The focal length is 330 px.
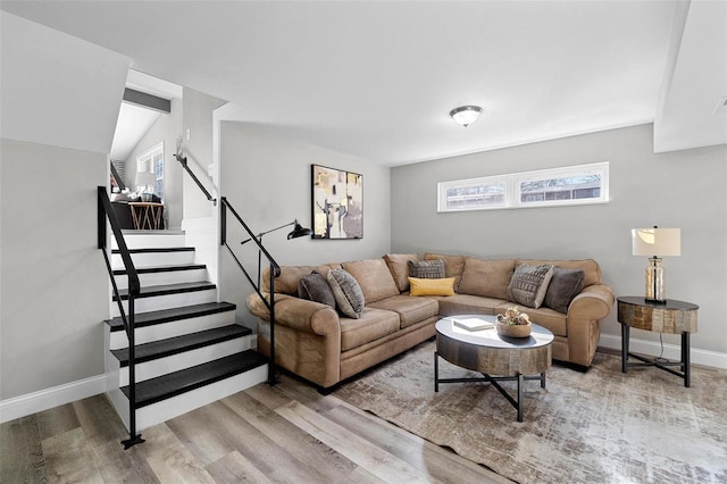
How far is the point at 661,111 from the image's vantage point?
2545mm

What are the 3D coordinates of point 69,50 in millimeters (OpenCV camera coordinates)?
(-1848, -1205, 2072)

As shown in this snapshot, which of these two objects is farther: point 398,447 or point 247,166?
point 247,166

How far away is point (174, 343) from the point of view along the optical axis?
2.66 m

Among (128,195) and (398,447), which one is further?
(128,195)

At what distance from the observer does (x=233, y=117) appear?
3293 mm

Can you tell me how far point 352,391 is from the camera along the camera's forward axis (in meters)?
2.68

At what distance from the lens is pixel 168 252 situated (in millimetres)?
3605

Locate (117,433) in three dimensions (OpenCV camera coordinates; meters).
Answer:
(-1.56, 1.21, 2.09)

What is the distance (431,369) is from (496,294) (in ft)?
5.09

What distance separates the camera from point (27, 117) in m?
2.27

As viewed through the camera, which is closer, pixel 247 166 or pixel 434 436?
pixel 434 436

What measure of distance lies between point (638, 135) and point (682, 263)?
140 centimetres

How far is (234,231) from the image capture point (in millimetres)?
3496

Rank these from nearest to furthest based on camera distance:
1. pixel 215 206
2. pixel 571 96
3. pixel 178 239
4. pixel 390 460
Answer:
pixel 390 460 → pixel 571 96 → pixel 215 206 → pixel 178 239

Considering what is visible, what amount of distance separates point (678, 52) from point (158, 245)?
16.0ft

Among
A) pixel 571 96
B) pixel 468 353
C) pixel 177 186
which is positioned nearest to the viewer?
pixel 468 353

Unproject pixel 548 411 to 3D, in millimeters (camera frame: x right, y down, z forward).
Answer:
(1311, 1206, 2338)

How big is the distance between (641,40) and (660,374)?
109 inches

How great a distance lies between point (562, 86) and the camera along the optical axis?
8.70 ft

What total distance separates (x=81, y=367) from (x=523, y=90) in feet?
13.5

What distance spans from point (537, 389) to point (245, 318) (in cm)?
283

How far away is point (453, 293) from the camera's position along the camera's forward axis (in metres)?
4.31
